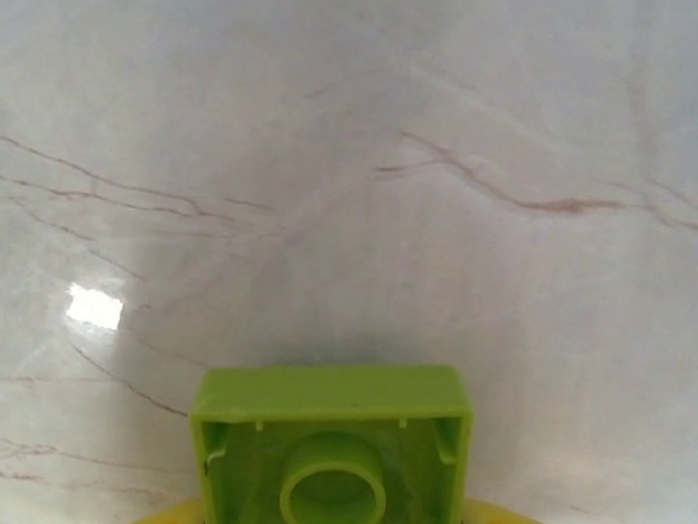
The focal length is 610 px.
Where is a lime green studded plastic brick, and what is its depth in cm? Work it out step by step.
Position in the image: (333, 465)
Endpoints: (207, 520), (459, 520)
Size in pixels = 459 − 207 = 252 px
Real size ≈ 3.0 cm
Depth = focal length × real size / size in pixels = 610 × 3.0 / 252 = 7.3 cm
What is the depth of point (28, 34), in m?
0.067
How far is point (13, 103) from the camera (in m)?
0.070
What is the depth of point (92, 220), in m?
0.076
